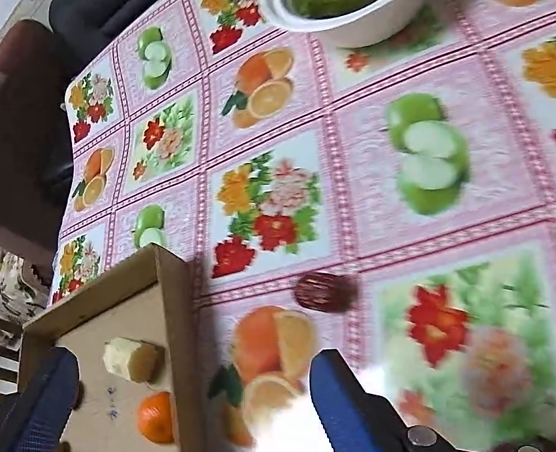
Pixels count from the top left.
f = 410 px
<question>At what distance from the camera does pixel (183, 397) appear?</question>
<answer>231mm</answer>
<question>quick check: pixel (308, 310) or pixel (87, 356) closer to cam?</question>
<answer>Pixel (308, 310)</answer>
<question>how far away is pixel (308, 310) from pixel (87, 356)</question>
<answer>220mm</answer>
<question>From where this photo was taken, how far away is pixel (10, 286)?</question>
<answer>1516mm</answer>
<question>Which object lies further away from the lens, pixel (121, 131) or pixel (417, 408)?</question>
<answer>Pixel (121, 131)</answer>
